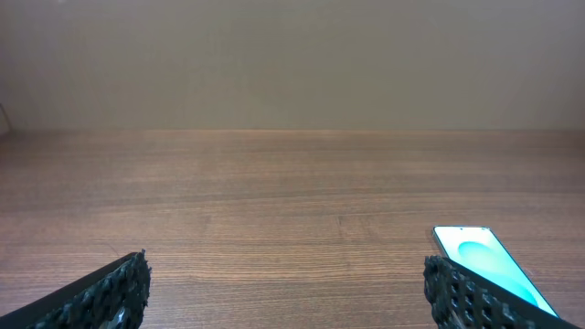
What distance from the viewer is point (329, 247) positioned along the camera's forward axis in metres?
0.339

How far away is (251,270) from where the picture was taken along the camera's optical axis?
30.7 centimetres

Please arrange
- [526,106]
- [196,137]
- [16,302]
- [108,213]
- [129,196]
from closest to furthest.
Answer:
[16,302] < [108,213] < [129,196] < [196,137] < [526,106]

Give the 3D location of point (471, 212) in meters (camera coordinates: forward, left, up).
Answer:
(0.399, -0.241, -0.064)

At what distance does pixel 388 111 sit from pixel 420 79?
86mm

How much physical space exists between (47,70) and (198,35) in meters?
0.299

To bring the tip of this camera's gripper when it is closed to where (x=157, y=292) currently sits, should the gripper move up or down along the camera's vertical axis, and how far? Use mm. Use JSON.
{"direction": "down", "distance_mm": 89}

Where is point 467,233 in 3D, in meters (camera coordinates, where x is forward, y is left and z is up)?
(0.351, -0.208, -0.081)

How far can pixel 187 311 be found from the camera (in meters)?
0.267

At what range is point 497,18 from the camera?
537mm

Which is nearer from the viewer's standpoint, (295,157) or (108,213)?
(108,213)

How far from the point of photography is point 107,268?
0.259 feet

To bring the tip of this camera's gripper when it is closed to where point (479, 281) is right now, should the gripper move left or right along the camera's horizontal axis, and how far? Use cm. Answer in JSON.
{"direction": "right", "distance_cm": 4.8}

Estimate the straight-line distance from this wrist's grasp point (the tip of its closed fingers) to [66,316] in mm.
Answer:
58

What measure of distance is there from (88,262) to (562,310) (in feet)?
1.548

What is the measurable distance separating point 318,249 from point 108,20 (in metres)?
0.529

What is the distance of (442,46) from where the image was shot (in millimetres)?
559

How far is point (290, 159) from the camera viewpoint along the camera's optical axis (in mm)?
517

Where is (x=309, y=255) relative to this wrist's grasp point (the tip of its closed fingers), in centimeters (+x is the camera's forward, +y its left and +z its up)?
(23.2, -1.9, -6.6)

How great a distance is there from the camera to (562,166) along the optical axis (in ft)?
1.682

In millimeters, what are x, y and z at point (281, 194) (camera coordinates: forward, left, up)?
(427, 16, -41)

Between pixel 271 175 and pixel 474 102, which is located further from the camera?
pixel 474 102

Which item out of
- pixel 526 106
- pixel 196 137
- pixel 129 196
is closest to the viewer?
pixel 129 196

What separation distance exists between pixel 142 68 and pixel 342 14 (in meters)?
0.385

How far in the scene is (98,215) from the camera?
380mm

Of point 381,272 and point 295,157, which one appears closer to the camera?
point 381,272

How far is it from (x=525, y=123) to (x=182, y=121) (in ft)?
2.443
